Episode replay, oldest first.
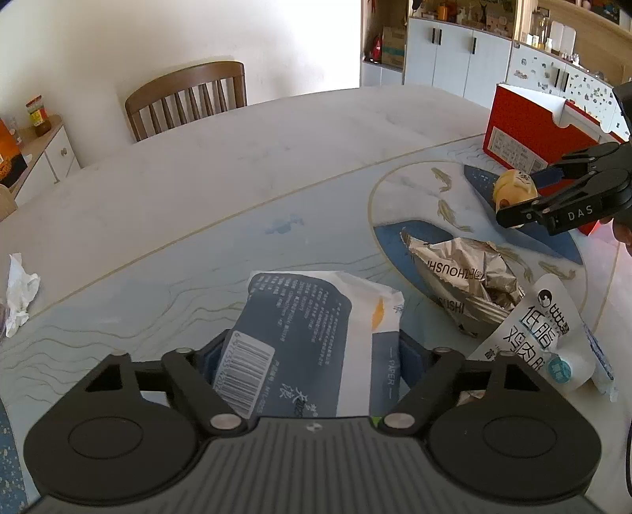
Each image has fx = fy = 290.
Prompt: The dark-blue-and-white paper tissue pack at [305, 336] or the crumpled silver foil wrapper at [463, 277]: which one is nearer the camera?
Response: The dark-blue-and-white paper tissue pack.

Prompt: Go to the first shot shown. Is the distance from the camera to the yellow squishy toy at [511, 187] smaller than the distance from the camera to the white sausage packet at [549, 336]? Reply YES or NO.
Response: NO.

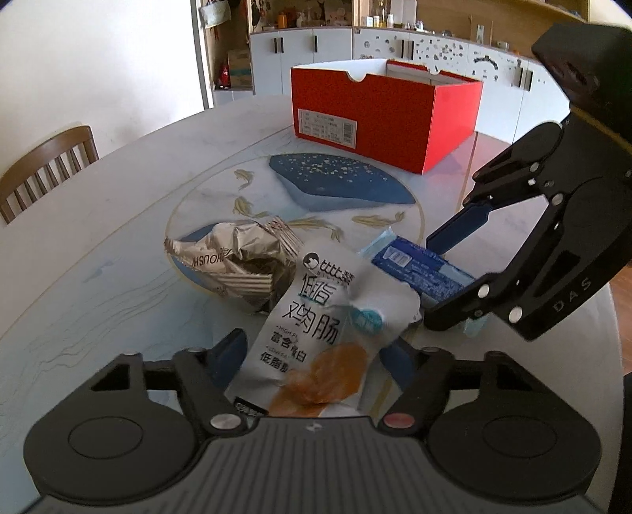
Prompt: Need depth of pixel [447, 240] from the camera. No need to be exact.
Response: 21 centimetres.

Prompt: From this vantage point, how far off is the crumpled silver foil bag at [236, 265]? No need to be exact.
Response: 16 centimetres.

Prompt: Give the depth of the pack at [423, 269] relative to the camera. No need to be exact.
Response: 19 centimetres.

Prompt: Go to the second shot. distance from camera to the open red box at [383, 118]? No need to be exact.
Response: 31 centimetres.

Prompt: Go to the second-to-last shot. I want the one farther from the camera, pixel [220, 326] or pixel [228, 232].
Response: Pixel [228, 232].

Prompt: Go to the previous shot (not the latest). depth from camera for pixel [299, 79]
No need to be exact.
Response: 111 centimetres.

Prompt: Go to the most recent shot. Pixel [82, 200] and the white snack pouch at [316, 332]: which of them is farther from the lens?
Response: Pixel [82, 200].

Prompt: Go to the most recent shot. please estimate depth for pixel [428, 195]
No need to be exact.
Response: 29 centimetres.

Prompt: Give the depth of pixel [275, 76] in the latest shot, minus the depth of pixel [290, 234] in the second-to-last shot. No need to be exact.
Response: 195 centimetres.

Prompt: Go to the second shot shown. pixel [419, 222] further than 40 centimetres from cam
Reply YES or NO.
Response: NO.

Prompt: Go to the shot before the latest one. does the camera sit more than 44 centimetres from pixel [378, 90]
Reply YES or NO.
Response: YES.

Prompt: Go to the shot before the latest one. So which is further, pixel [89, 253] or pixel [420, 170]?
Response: Pixel [420, 170].

